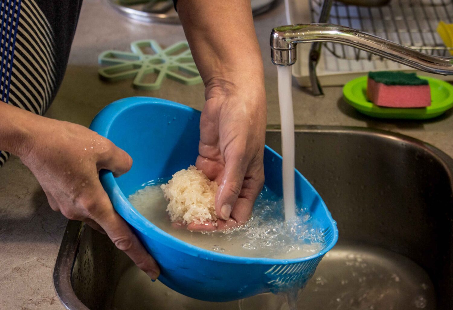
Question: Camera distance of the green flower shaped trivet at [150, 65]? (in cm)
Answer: 115.3 cm.

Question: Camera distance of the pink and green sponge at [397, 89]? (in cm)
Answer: 95.7 cm.

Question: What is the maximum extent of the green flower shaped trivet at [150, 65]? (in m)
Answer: 0.153 m.

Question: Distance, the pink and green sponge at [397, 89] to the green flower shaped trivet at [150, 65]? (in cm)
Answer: 40.3 cm.

